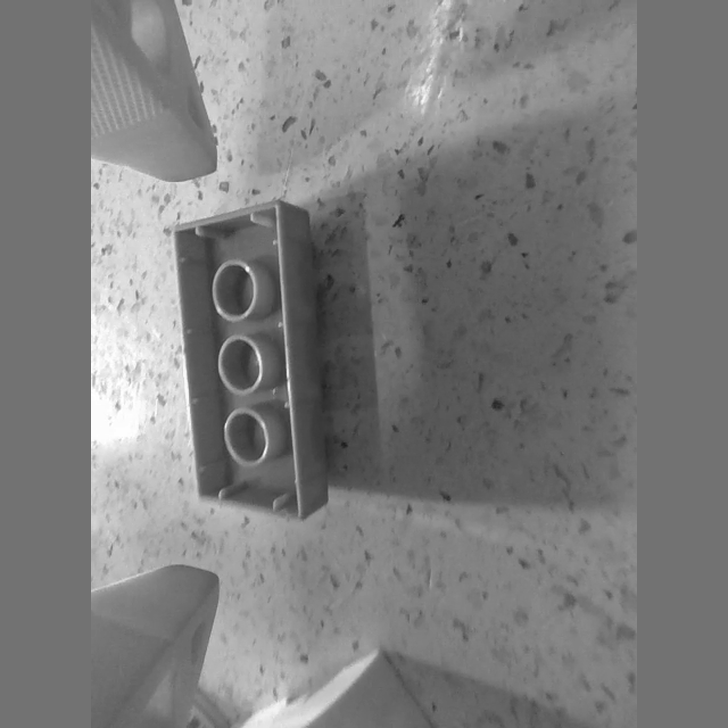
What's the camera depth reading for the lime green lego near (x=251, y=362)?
about 9.7 cm
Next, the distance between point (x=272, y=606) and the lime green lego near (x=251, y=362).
about 6.7 cm
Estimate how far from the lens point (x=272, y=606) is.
about 11.6 cm
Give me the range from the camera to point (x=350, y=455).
about 10.0 cm
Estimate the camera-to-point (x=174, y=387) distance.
about 12.5 cm
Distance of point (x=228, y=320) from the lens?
about 9.6 cm
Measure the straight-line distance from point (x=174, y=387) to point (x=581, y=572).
about 10.8 cm
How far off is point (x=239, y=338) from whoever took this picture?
about 9.1 cm
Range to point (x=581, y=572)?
about 7.9 cm
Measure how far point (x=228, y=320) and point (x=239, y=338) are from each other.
about 0.7 cm
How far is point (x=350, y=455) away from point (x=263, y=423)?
about 2.1 cm
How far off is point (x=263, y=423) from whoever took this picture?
about 9.2 cm
